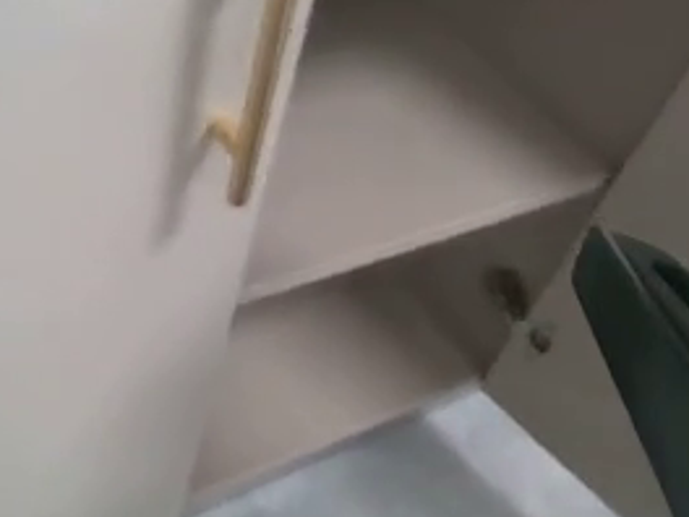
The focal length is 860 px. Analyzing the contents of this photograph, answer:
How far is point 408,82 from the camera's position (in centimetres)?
77.4

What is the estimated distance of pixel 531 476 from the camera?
101.4cm

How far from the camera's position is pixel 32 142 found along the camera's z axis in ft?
1.025

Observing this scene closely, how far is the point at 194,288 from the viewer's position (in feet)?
1.539

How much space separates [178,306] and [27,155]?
0.173 m

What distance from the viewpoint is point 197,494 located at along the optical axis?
74.0 centimetres

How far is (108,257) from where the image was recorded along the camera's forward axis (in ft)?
1.300

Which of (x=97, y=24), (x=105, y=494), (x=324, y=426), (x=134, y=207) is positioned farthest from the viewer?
(x=324, y=426)

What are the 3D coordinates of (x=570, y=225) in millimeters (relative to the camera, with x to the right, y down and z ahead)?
(191, -27, 788)

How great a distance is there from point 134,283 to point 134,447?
7.55 inches

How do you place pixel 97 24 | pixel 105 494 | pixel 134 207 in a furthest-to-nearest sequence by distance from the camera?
pixel 105 494 → pixel 134 207 → pixel 97 24

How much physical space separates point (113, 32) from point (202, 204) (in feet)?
0.415

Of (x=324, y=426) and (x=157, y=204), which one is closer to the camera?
(x=157, y=204)

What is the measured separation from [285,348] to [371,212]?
28.0 cm

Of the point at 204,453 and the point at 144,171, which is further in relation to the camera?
the point at 204,453

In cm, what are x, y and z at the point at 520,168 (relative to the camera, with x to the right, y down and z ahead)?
(13.7, -7.2, 72.5)

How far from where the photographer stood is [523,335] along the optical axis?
859 millimetres

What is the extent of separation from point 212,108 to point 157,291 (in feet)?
0.404

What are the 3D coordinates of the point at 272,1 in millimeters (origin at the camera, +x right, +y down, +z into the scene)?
(-29, -97, 328)

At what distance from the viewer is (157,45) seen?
317 millimetres

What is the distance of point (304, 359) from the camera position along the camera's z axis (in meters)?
0.876

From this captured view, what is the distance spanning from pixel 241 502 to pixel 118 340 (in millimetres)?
469

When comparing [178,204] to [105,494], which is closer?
[178,204]
